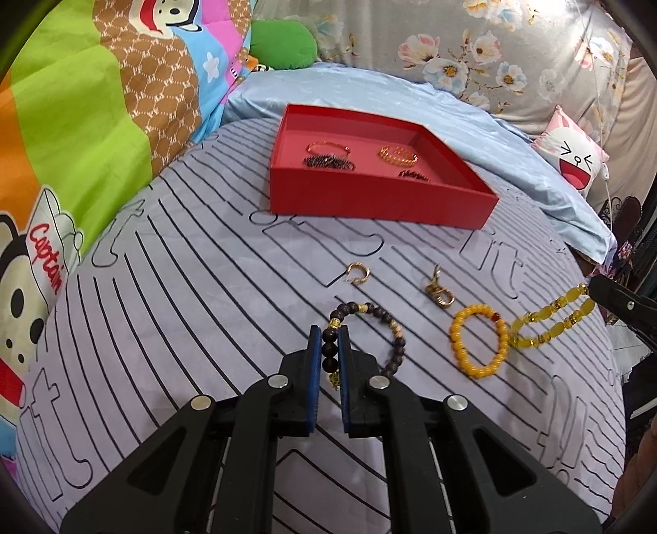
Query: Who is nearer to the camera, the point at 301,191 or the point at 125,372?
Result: The point at 125,372
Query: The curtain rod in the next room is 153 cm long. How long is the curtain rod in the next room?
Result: 153 cm
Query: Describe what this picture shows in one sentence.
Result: A black two-fingered gripper reaches toward beaded bracelets and small gold-coloured jewellery on a round, striped grey surface, with an open red box holding more jewellery behind them and colourful bedding around.
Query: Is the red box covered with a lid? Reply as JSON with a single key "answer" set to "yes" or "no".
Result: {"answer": "no"}
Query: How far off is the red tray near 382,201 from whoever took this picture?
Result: 8.8 inches
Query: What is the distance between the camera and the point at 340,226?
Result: 9.0 inches
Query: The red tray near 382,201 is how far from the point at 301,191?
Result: 2.9 inches
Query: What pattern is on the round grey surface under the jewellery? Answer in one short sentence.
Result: It has thin dark stripes with outlined shapes among them.
